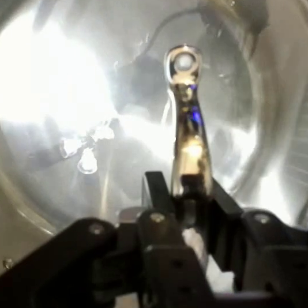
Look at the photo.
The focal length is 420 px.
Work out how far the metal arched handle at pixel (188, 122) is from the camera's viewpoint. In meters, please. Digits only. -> 0.165
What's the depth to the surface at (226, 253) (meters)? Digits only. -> 0.144
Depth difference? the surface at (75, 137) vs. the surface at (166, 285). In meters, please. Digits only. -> 0.222
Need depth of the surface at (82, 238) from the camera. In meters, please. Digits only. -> 0.114
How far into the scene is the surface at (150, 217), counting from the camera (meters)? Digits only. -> 0.129
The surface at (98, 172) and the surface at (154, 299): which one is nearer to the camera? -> surface at (154, 299)
